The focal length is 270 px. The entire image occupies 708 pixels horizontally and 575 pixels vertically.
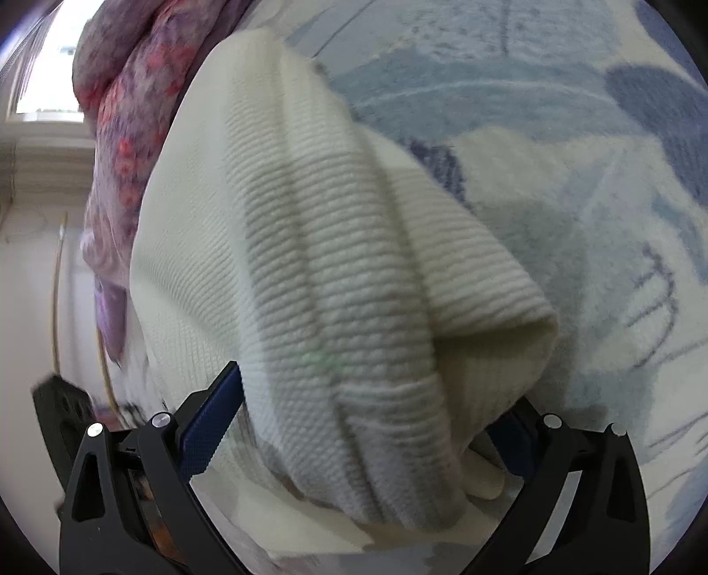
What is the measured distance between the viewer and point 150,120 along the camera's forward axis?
12.17 inches

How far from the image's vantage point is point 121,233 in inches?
16.77

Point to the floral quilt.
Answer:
[128, 115]

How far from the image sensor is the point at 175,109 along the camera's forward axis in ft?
1.11

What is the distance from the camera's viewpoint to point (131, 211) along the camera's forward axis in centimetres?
40.9
